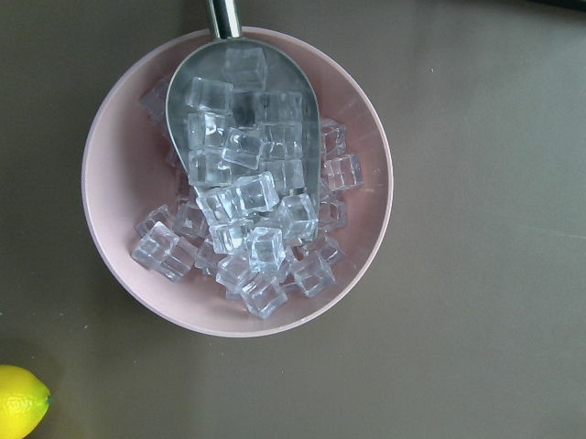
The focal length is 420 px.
Range to pixel (502, 389) in cm? Return JSON. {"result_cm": 39.4}
how far behind pixel (101, 136), depth-wise, is pixel (429, 67) in cm? Return JSON. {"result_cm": 9.5}
I'd like the distance from the camera to pixel (117, 25). (in cm) Return JSON. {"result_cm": 35.2}
